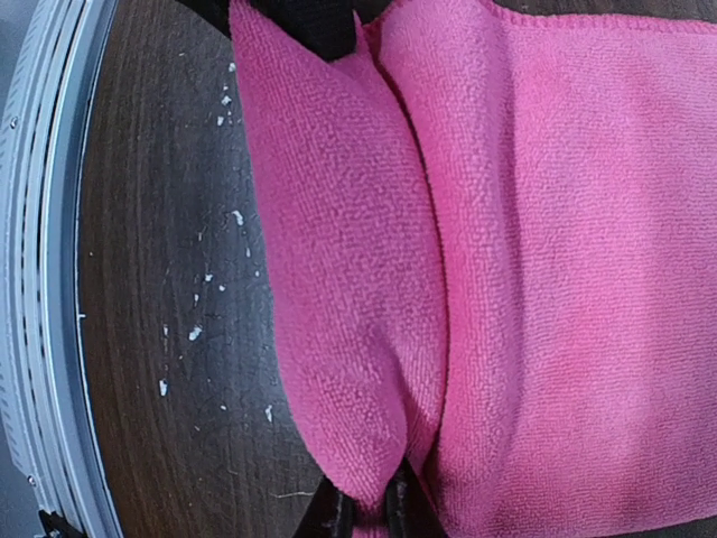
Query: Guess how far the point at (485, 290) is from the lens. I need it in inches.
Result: 3.3 inches.
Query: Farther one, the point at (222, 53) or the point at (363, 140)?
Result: The point at (222, 53).
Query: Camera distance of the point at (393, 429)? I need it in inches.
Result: 2.9 inches.
